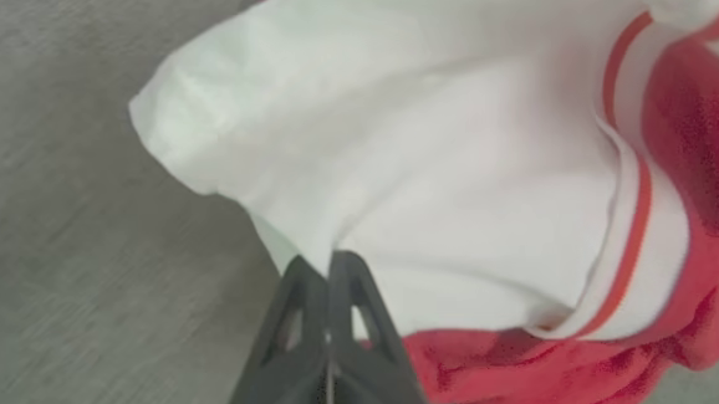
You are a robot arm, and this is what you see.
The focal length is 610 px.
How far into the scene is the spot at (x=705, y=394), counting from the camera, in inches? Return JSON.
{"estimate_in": 12.1}
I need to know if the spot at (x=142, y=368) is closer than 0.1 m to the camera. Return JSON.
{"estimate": false}
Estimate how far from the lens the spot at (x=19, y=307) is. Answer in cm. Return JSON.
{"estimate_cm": 18.3}
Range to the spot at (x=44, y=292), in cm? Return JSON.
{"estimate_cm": 18.7}
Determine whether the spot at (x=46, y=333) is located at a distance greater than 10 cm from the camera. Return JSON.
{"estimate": true}
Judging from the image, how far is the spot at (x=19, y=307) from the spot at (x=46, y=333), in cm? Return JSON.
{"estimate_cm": 1.1}
